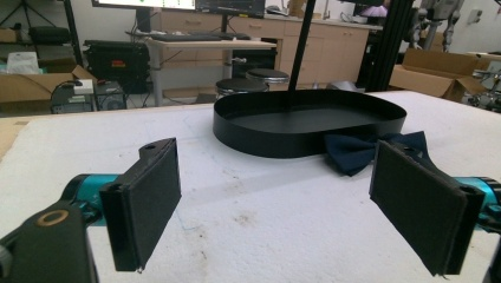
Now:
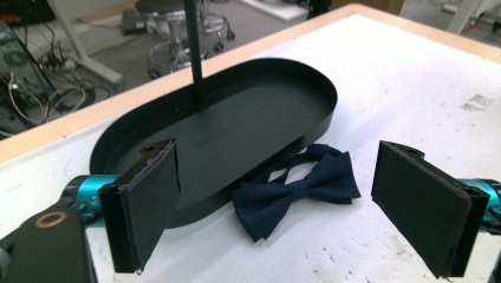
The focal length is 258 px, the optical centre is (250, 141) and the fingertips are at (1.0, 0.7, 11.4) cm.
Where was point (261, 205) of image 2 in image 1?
[348, 151]
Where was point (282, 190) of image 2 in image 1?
[367, 144]
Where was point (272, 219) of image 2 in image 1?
[358, 162]
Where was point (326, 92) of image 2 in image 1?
[391, 116]
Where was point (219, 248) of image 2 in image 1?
[310, 173]
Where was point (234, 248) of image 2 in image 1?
[324, 176]
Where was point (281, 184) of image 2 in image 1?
[365, 141]
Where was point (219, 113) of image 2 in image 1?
[302, 116]
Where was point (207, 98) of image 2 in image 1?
[292, 108]
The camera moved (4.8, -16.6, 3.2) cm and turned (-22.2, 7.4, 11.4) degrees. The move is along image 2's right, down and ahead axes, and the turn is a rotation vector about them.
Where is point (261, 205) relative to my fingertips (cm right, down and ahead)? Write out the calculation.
Match in image 1: (348, 151)
Lens distortion: small
Corrected for the turn = (348, 151) rotated by (22.2, -7.4, -11.4) degrees = (307, 32)
Parallax in y = 32 - 205 = -173 px
Pixels from centre = 32 - 141 = -109 px
Depth = (focal length * move down - pixels from centre * move ahead) / parallax = (258 * (-16.6) - (-109) * 3.2) / (-173) = (-4282.8 - (-348.8)) / (-173) = -3934 / (-173) = 22.7 cm
Right of the camera = (x - centre x) * depth / focal length = (261 - 250) * 22.7 / 258 = 1.0 cm
Down from the camera = (y - centre y) * depth / focal length = (205 - 141) * 22.7 / 258 = 5.6 cm
Offset = (right, down, depth) - fingertips = (1.0, 5.6, 22.7) - (1.0, 0.7, 11.4) = (0.0, 4.9, 11.3) cm
Would the fingertips close on that exact spot? no
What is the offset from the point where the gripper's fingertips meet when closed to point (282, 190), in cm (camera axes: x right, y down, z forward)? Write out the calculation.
Match in image 1: (367, 144)
Lens distortion: small
Corrected for the turn = (367, 144) rotated by (22.2, -7.4, -11.4) degrees = (325, 20)
Parallax in y = 20 - 190 = -170 px
Pixels from centre = 20 - 141 = -121 px
Depth = (focal length * move down - pixels from centre * move ahead) / parallax = (258 * (-16.6) - (-121) * 3.2) / (-170) = (-4282.8 - (-387.2)) / (-170) = -3895.6 / (-170) = 22.9 cm
Right of the camera = (x - centre x) * depth / focal length = (282 - 250) * 22.9 / 258 = 2.8 cm
Down from the camera = (y - centre y) * depth / focal length = (190 - 141) * 22.9 / 258 = 4.3 cm
Offset = (right, down, depth) - fingertips = (2.8, 4.3, 22.9) - (1.0, 0.7, 11.4) = (1.8, 3.6, 11.5) cm
Would the fingertips close on that exact spot? no
